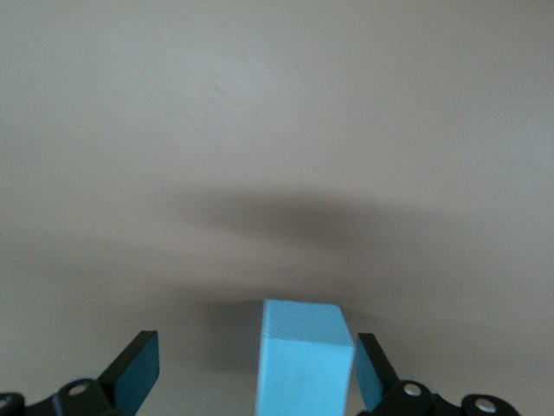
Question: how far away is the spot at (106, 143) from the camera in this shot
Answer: 9.7 inches

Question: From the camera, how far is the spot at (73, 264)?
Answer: 10.4 inches

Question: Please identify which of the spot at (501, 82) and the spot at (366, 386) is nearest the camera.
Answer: the spot at (366, 386)

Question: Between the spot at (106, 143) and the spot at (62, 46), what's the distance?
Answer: 2.8 inches

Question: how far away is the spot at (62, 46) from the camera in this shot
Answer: 9.1 inches

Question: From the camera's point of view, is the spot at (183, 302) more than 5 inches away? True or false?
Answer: true

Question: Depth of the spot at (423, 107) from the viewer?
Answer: 9.6 inches

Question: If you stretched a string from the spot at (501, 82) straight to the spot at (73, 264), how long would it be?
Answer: 13.9 inches

